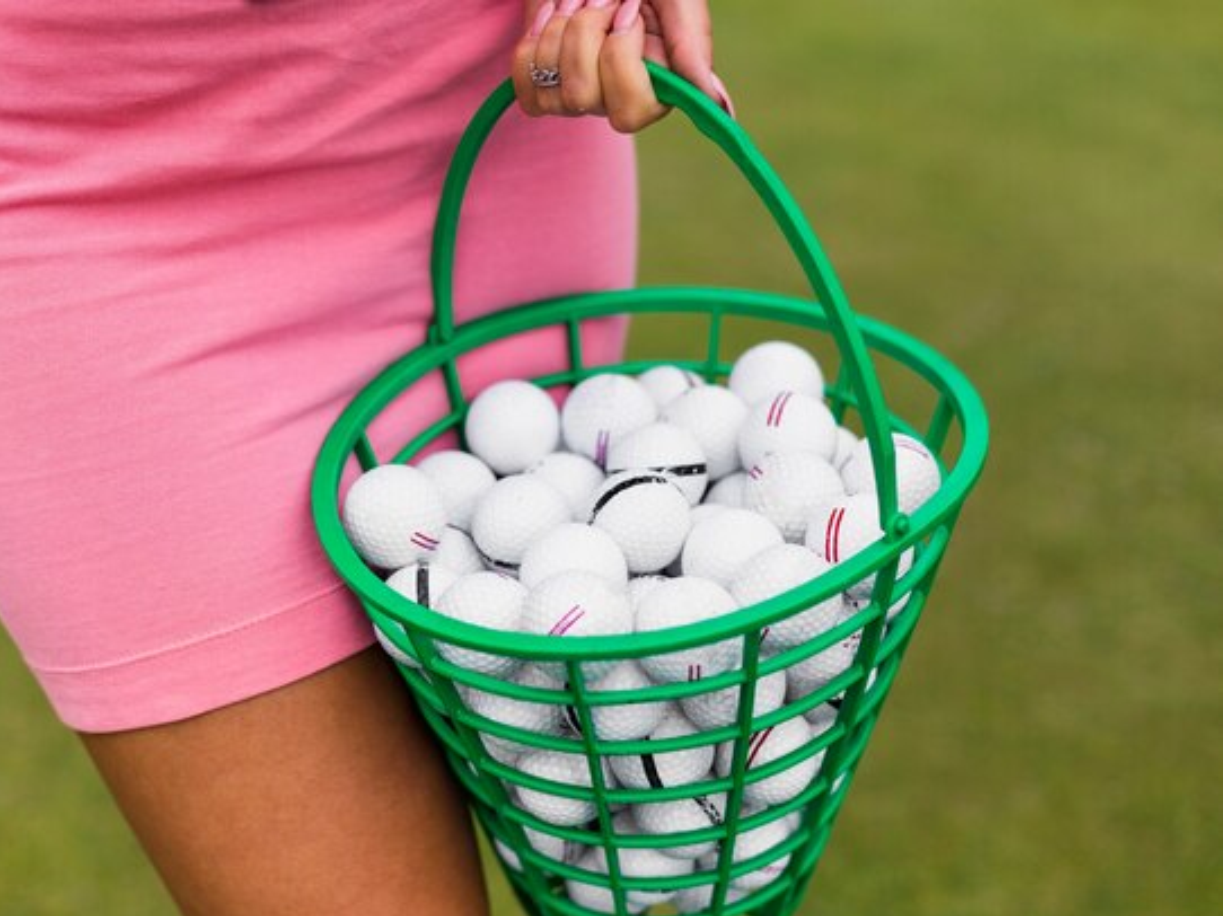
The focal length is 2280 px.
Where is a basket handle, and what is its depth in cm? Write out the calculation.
Position in the image: (768, 197)
Endpoints: (470, 129), (881, 391)
Apparent size = √((881 - 470)² + (391 - 129)²) = 487 px
True size ≈ 18.5 cm
Depth = focal length × true size / apparent size = 2280 × 18.5 / 487 = 86.6 cm
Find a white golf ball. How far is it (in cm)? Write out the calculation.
Position in the image: (784, 580)
Endpoints: (759, 553), (815, 635)
Apparent size = √((815 - 759)² + (635 - 553)²) = 99 px
True size ≈ 4.1 cm
Depth = focal length × true size / apparent size = 2280 × 4.1 / 99 = 94.4 cm
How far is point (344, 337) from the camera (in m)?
1.046
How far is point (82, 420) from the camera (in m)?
0.968
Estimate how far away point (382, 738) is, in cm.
103.6
